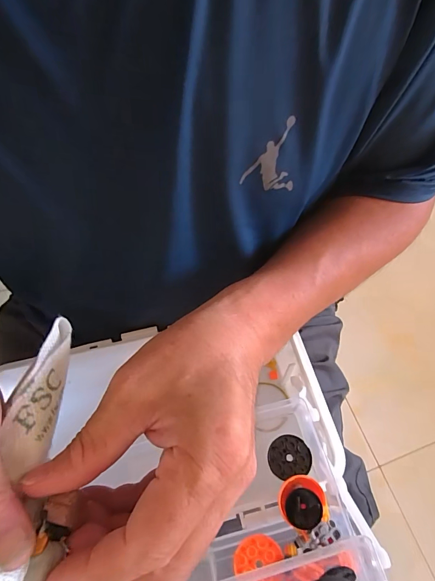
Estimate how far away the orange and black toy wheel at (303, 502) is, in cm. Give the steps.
Opposite edges: (284, 481), (317, 526)
Physical span ≈ 3.6 cm
Span in pixels = √((317 − 284)² + (526 − 481)²) = 56 px
Focal length ≈ 350 px
Distance = focal length × physical span / span in pixels = 350 × 3.6 / 56 = 22.5 cm
